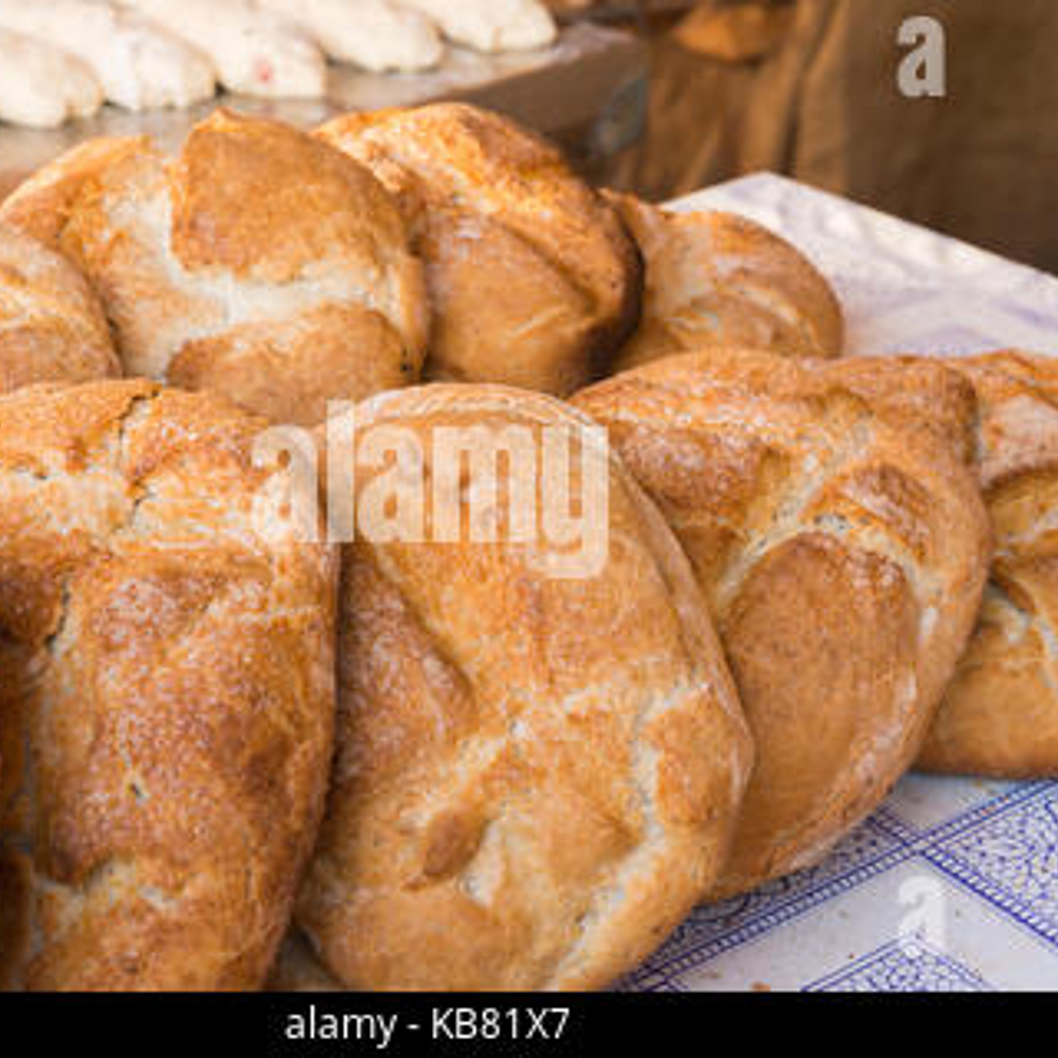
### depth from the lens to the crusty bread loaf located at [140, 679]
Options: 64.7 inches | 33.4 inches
33.4 inches

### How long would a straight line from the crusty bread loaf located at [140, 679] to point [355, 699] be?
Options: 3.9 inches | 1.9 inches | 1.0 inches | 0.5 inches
3.9 inches

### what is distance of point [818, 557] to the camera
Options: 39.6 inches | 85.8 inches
39.6 inches

